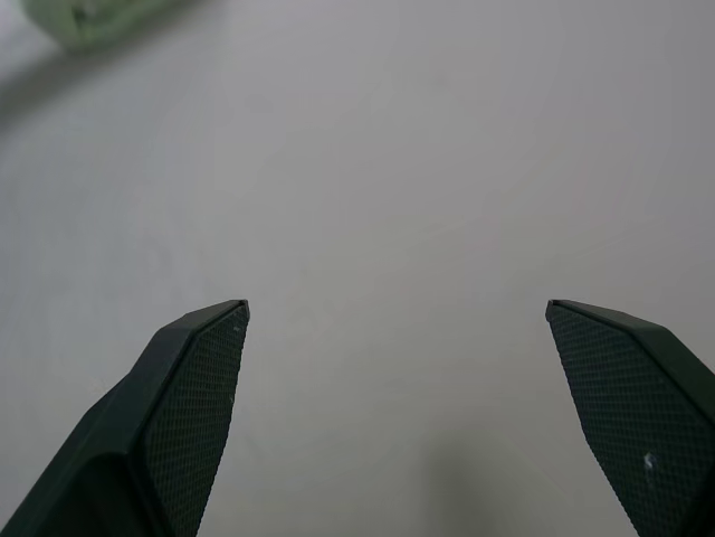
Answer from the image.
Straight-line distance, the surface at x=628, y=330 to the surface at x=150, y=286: 7.2in.
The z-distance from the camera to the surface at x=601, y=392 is 3.2in.
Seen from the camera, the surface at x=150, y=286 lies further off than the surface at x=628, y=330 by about 4.8in.
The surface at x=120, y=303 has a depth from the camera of 7.6in.
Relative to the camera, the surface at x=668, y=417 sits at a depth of 2.5in.
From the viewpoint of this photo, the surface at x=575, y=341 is 3.6in away.
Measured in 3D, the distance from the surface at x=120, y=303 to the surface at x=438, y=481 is 6.0in.
